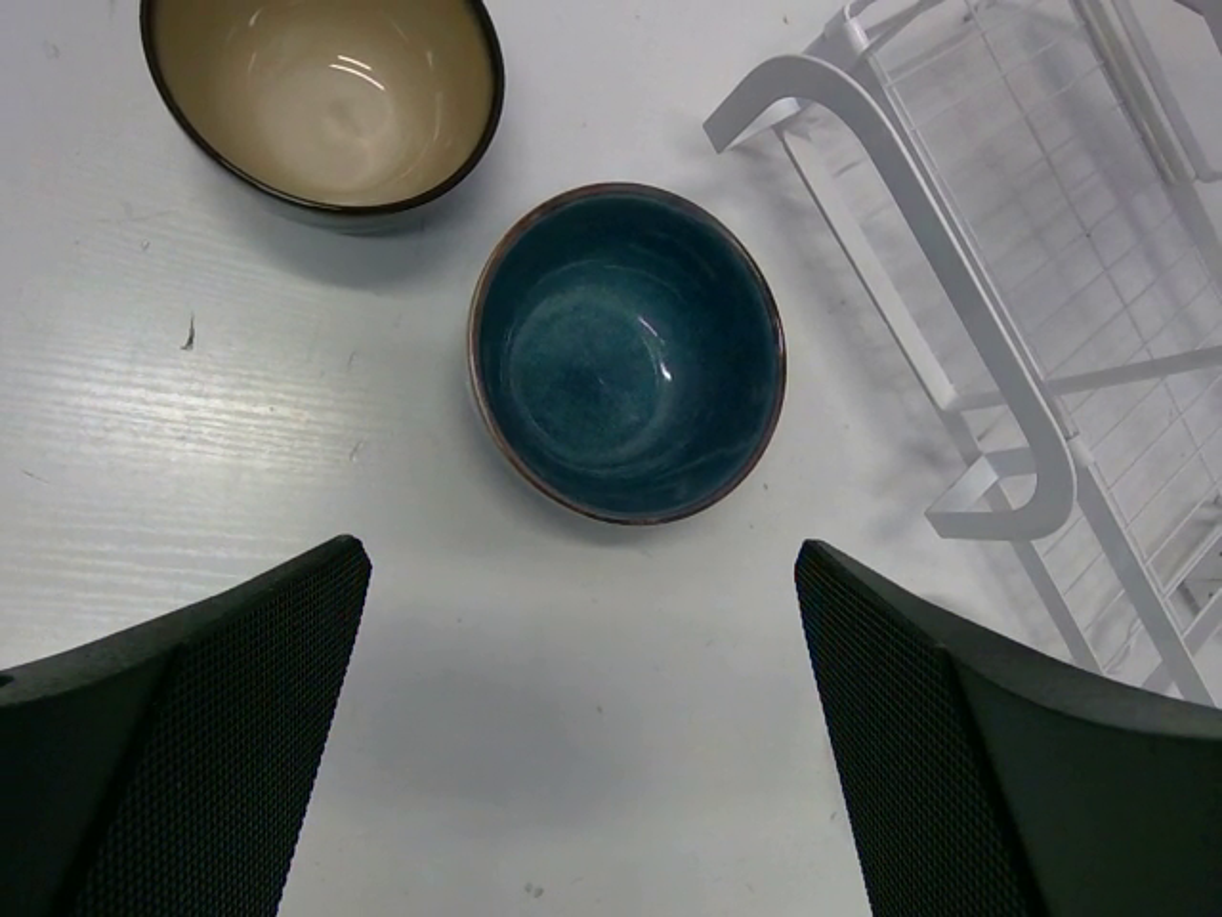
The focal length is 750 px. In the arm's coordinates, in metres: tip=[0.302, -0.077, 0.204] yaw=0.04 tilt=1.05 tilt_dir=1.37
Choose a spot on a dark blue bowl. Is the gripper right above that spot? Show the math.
Dark blue bowl: pixel (627, 352)
Where the gripper would land: (427, 550)
Error right in the image ≈ 0.089 m
Error up in the image ≈ 0.098 m
Image right, in the arm's axes = (cos(yaw), sin(yaw)) = (cos(0.04), sin(0.04)) = (0.999, 0.040)
Image up, in the arm's axes = (-sin(yaw), cos(yaw)) = (-0.040, 0.999)
Move = error right × image right + error up × image up = 0.089 × (0.999, 0.040) + 0.098 × (-0.040, 0.999) = (0.085, 0.101) m
Target = tip + move = (0.302, -0.077) + (0.085, 0.101) = (0.387, 0.024) m
Distance to move = √(0.085² + 0.101²) = 0.132 m
Lined up (within 0.02 m)? 0.132 ≥ 0.02, so no
